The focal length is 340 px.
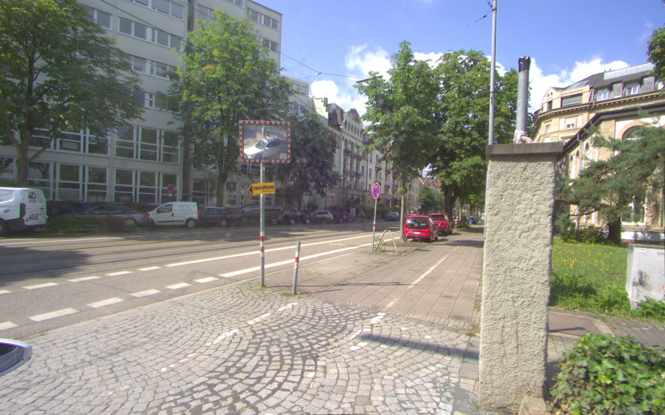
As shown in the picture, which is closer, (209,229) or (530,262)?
(530,262)

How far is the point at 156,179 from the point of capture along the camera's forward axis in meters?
30.7

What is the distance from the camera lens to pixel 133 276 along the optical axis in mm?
7193

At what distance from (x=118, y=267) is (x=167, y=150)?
101 ft

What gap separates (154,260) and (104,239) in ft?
20.1

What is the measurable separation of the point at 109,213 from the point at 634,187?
25557mm

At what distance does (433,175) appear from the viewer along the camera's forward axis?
31751 millimetres

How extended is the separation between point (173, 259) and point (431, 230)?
1375 cm

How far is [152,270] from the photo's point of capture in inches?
307

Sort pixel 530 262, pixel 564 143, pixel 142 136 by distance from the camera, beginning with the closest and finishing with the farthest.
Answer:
1. pixel 564 143
2. pixel 530 262
3. pixel 142 136

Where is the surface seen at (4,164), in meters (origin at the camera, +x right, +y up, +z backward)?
(-26.31, 3.81, -27.26)

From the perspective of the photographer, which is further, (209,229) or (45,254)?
(209,229)

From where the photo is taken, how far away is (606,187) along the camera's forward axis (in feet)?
51.7

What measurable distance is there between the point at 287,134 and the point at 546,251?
14.8ft

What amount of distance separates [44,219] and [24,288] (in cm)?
1173

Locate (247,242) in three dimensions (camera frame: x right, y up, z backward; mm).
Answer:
(-3714, -1193, -14748)

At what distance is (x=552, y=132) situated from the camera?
4811 centimetres

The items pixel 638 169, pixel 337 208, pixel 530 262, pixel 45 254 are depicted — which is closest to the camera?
pixel 530 262

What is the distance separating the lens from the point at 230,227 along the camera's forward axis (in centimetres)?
2483

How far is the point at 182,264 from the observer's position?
28.9 ft

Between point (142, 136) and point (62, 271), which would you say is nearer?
point (62, 271)

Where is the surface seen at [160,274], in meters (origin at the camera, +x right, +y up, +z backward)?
(-3.81, -1.29, -7.49)

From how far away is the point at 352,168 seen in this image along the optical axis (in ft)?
221
